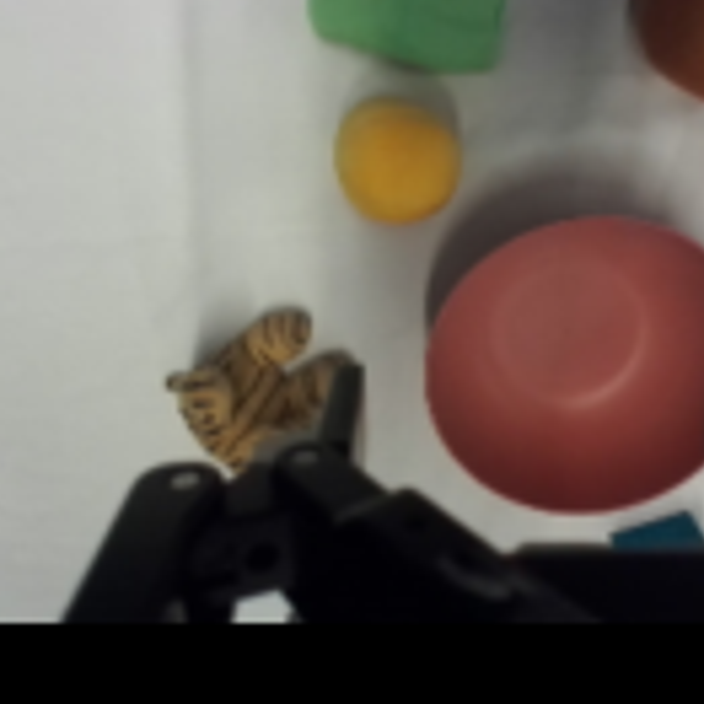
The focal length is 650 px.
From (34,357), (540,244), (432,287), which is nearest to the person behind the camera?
(540,244)

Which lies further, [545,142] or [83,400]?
[83,400]

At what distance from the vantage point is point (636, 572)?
8.4cm

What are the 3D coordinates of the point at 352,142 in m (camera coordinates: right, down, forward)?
(0.000, -0.103, 0.312)

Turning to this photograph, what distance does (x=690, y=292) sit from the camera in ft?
1.136

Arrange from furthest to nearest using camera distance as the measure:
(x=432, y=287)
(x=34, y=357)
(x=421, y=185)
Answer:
(x=34, y=357)
(x=432, y=287)
(x=421, y=185)

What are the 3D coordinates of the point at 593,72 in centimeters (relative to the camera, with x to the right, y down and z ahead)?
(13.3, -15.5, 33.5)

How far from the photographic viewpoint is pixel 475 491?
18.05 inches

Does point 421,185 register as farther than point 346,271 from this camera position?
No

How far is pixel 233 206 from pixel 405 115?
0.134 metres

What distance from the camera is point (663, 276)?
0.352 meters

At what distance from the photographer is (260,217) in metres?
0.394

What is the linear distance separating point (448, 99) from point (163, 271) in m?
0.203

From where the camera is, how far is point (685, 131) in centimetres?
34.1

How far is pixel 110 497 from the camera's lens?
494 mm

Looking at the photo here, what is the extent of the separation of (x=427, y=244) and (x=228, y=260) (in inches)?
4.84

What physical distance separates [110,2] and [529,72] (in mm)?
232

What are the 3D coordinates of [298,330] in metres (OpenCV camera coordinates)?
(-0.032, -0.014, 0.406)

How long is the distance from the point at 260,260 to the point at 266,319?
0.037 m

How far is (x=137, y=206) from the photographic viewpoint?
0.401 metres

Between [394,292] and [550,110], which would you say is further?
[394,292]

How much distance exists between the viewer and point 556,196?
36.5 cm

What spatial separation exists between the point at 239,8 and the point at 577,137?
20.0cm
